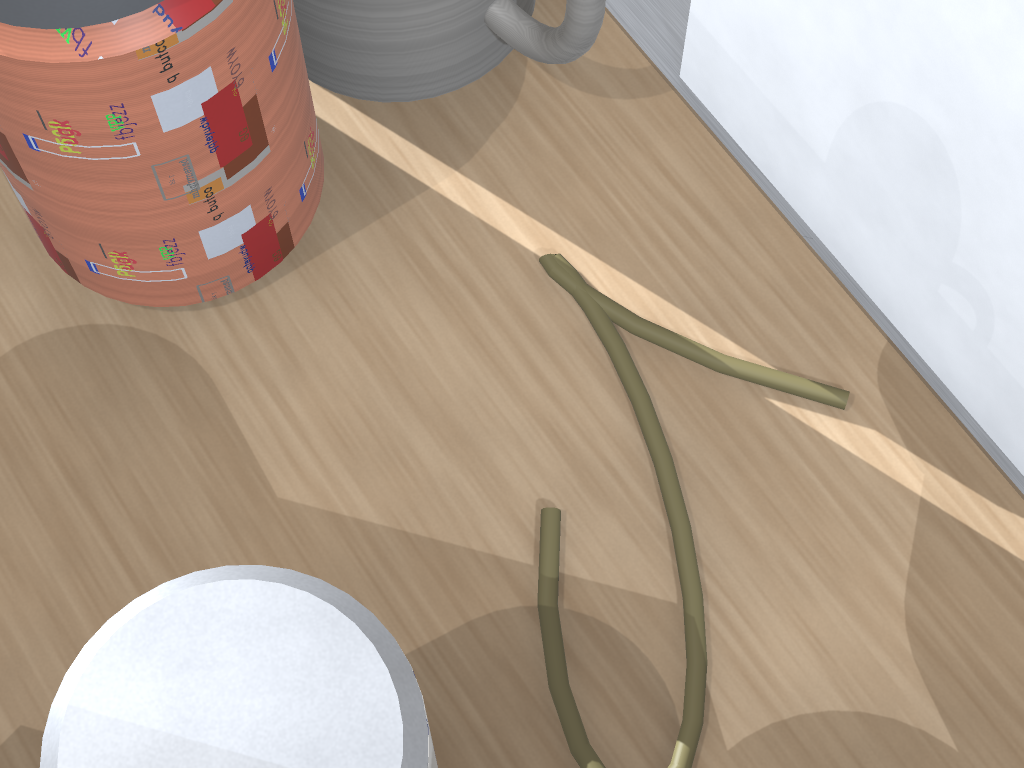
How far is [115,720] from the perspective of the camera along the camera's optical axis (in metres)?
0.279

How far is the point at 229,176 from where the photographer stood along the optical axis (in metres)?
0.398

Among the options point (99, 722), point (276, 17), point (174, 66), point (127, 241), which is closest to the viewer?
point (99, 722)

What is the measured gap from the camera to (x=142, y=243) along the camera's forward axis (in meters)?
0.410

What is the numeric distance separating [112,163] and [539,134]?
0.454 ft

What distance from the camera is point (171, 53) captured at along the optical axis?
1.144 ft

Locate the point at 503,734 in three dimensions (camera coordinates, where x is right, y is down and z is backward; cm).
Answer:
(-0.2, 8.5, -40.0)

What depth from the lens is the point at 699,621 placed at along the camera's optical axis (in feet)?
1.332

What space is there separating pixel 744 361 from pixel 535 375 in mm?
55

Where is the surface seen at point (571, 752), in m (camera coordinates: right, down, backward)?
(0.014, 0.088, -0.394)

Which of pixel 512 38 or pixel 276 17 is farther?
pixel 512 38

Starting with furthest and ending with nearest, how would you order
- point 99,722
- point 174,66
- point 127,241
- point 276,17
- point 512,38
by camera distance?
point 512,38 > point 127,241 > point 276,17 > point 174,66 > point 99,722

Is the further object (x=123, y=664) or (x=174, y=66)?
(x=174, y=66)

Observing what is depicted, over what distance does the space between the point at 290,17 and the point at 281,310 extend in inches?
3.49

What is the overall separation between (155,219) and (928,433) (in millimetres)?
205

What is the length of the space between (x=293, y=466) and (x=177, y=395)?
3.8 centimetres

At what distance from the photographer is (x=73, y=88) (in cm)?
35.0

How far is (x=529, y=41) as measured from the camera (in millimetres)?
449

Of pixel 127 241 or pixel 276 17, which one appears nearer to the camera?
pixel 276 17

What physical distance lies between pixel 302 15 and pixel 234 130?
0.077 meters

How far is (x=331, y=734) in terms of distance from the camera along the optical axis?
27.7 centimetres

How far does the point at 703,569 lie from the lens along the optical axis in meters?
0.417

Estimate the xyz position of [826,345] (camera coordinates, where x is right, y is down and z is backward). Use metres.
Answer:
(0.084, -0.010, -0.443)
